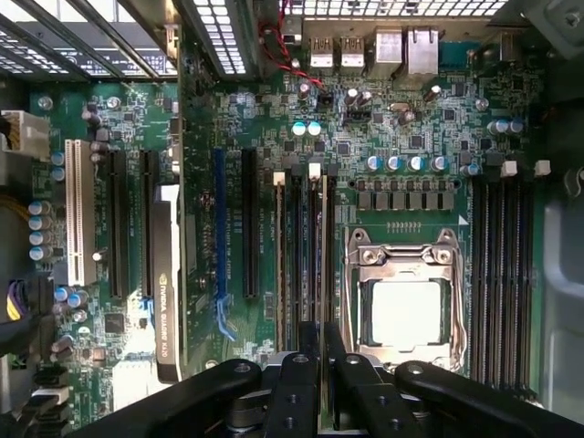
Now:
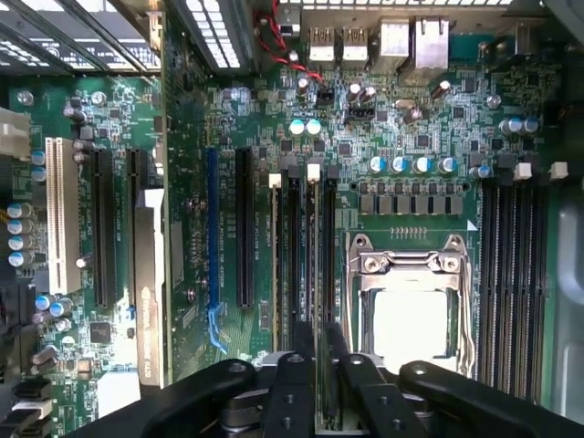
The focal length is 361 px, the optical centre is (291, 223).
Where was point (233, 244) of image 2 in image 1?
[239, 238]
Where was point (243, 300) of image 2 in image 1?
[249, 291]
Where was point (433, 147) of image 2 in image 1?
[426, 147]
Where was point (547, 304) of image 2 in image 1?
[534, 293]
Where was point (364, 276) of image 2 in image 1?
[362, 268]
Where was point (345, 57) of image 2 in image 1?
[343, 64]
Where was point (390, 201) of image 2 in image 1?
[386, 197]
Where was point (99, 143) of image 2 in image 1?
[113, 145]
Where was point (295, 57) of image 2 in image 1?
[296, 64]
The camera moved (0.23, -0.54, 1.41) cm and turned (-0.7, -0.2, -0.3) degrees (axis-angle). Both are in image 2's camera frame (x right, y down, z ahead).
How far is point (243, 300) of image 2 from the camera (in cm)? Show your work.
Match in image 1: (249, 291)
Lens distortion: small
Corrected for the turn = (249, 291) rotated by (0.7, 0.2, 0.3) degrees = (250, 286)
Parallax in y = 286 − 300 = -14 px
Pixels from centre = 286 − 223 = 63 px
Depth = (focal length × move down − pixels from centre × move ahead) / parallax = (361 × (-0.54) − 63 × 1.41) / (-14) = (-194.94 − 88.83) / (-14) = -283.77 / (-14) = 20.3 cm
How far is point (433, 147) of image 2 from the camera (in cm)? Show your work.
Match in image 1: (426, 147)
Lens distortion: small
Corrected for the turn = (426, 147) rotated by (0.7, 0.2, 0.3) degrees = (428, 143)
Parallax in x = 428 − 433 = -5 px, too small to triangulate
Depth by eye ≈ 20.9 cm
